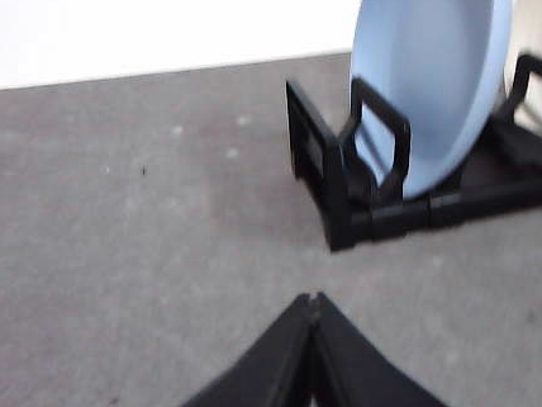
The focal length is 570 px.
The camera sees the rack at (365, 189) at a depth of 15.6 inches.
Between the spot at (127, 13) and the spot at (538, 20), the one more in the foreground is the spot at (538, 20).
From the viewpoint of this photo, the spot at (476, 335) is 11.8 inches away.
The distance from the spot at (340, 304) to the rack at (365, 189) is 3.8 inches.
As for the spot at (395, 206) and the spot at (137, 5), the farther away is the spot at (137, 5).
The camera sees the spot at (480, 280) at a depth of 13.2 inches.
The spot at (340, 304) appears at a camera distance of 13.0 inches.
